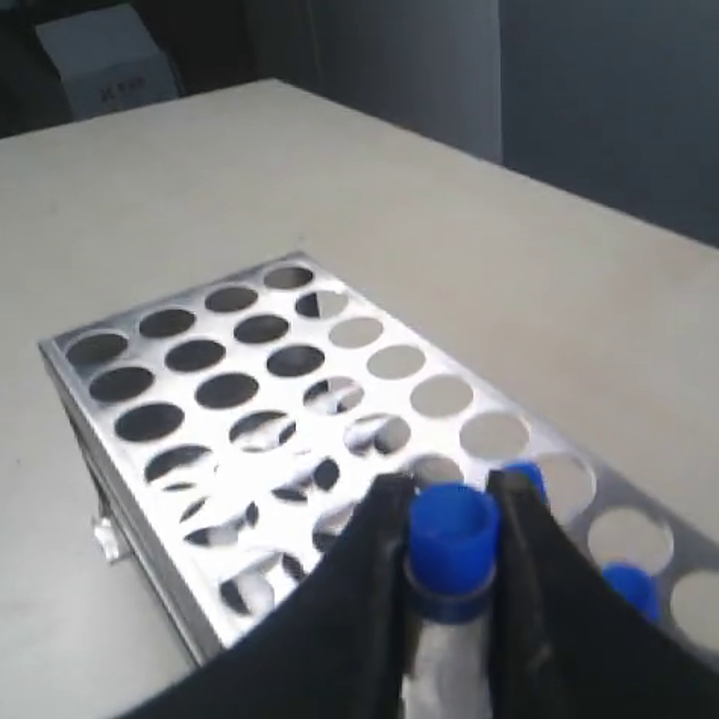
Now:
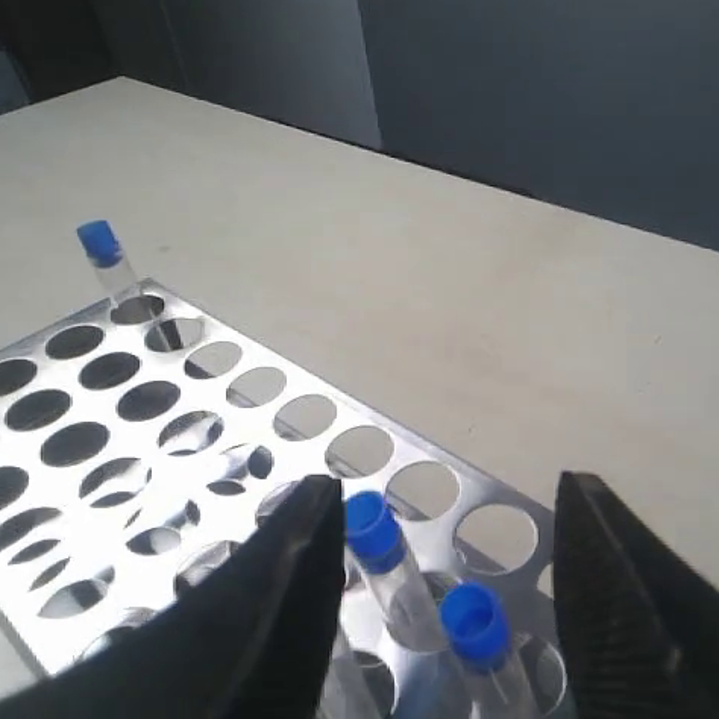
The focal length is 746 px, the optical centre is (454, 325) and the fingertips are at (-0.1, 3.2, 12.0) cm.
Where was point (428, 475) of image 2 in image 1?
[564, 465]
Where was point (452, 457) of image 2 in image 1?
[586, 453]
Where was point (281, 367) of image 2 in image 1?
[420, 347]
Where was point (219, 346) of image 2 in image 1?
[362, 320]
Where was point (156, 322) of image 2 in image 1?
[306, 291]
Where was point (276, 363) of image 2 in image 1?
[416, 343]
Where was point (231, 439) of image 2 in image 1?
[370, 407]
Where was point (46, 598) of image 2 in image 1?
[195, 527]
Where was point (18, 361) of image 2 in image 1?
[179, 310]
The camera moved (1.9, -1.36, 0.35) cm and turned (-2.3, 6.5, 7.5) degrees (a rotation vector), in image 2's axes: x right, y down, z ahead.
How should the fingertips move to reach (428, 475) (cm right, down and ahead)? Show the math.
Same point in image 1: (564, 465)
Lens distortion: small
With the camera's turn undone = (564, 465) rotated by (2.3, -6.5, -7.5) degrees = (493, 423)
Disparity in x = 493 − 428 = 65 px
Pixels from centre = 493 − 454 = 39 px
Depth = (focal length × move right − pixels from centre × move ahead) / disparity = (746 × 1.9 − 39 × 0.35) / 65 = (1417.4 − 13.65) / 65 = 1403.75 / 65 = 21.6 cm
Right of the camera = (x − centre x) × depth / focal length = (428 − 454) × 21.6 / 746 = -0.8 cm
Down from the camera = (y − centre y) × depth / focal length = (475 − 325) × 21.6 / 746 = 4.3 cm
From the fingertips = (right, down, depth) − fingertips = (-0.8, 4.3, 21.6) − (-0.1, 3.2, 12.0) = (-0.7, 1.1, 9.6) cm
Between the fingers? no
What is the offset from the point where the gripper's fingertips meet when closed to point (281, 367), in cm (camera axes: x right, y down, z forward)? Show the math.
Same point in image 1: (420, 347)
Lens distortion: small
With the camera's turn undone = (420, 347) rotated by (2.3, -6.5, -7.5) degrees = (336, 327)
Disparity in x = 336 − 281 = 55 px
Pixels from centre = 336 − 454 = -118 px
Depth = (focal length × move right − pixels from centre × move ahead) / disparity = (746 × 1.9 − (-118) × 0.35) / 55 = (1417.4 − (-41.3)) / 55 = 1458.7 / 55 = 26.5 cm
Right of the camera = (x − centre x) × depth / focal length = (281 − 454) × 26.5 / 746 = -6.1 cm
Down from the camera = (y − centre y) × depth / focal length = (367 − 325) × 26.5 / 746 = 1.5 cm
From the fingertips = (right, down, depth) − fingertips = (-6.1, 1.5, 26.5) − (-0.1, 3.2, 12.0) = (-6.0, -1.7, 14.5) cm
Between the fingers? no
